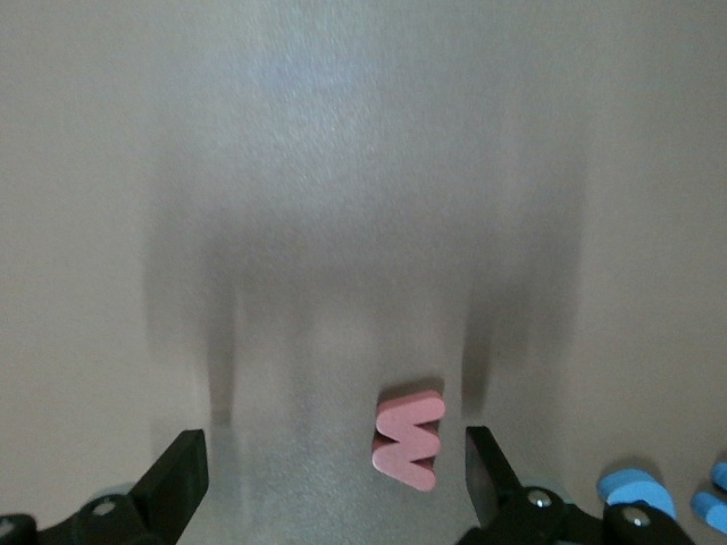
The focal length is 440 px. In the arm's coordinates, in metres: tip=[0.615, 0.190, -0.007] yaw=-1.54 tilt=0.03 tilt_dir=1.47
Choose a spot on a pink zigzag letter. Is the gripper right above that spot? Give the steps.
Pink zigzag letter: pixel (402, 459)
Where the gripper would land: (337, 430)
Offset right in the image ~ 0.024 m
Offset up in the image ~ -0.009 m
Image right, in the arm's axes = (cos(yaw), sin(yaw)) = (cos(-1.54), sin(-1.54)) = (0.031, -1.000)
Image up, in the arm's axes = (-sin(yaw), cos(yaw)) = (1.000, 0.031)
Move = offset right * image right + offset up * image up = 0.024 * (0.031, -1.000) + (-0.009) * (1.000, 0.031) = (-0.008, -0.024) m
Goal = tip + move = (0.615, 0.190) + (-0.008, -0.024) = (0.607, 0.166) m
Length of the move = sqrt((-0.008)**2 + (-0.024)**2) = 0.025 m
Lined up (within 0.02 m)? 0.025 >= 0.02, so no
